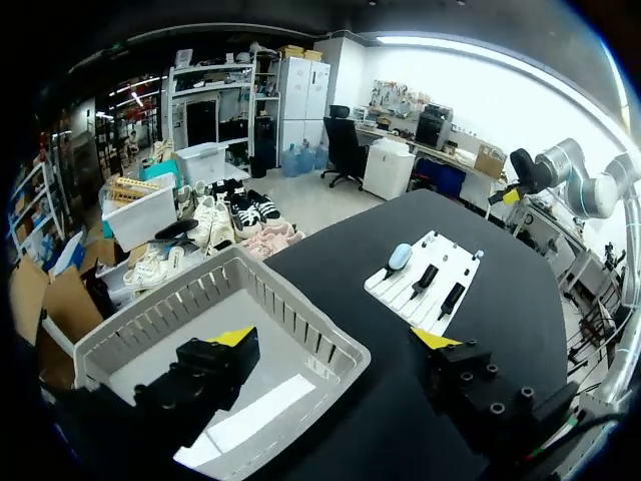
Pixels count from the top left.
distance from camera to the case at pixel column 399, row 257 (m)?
Its depth is about 0.347 m.
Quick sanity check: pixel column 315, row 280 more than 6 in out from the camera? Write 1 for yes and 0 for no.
1
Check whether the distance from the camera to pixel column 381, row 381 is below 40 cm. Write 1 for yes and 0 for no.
1
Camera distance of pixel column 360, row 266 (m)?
Maybe 0.403 m.
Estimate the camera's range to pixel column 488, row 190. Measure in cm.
Pixel column 488, row 190 sits about 235.3 cm away.
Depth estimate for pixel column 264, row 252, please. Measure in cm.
Looks like 64.9 cm.
